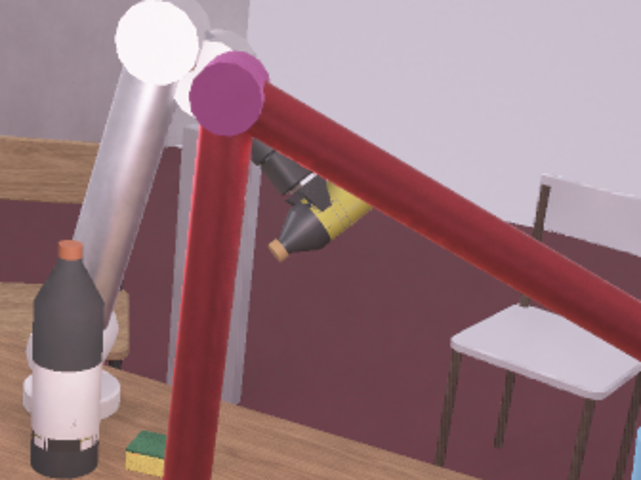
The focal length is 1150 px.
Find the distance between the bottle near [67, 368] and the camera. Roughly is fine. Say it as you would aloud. One hundred forty-five centimetres.
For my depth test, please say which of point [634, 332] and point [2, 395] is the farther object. Point [2, 395].
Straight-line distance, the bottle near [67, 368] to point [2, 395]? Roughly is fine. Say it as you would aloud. Thirty-one centimetres.
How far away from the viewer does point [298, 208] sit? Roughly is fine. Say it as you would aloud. One hundred fifty-seven centimetres.
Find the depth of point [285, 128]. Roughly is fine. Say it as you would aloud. Eighty-eight centimetres.
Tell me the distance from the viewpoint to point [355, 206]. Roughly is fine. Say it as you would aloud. One hundred fifty-seven centimetres.
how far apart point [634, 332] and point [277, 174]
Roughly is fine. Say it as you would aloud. Seventy-three centimetres.
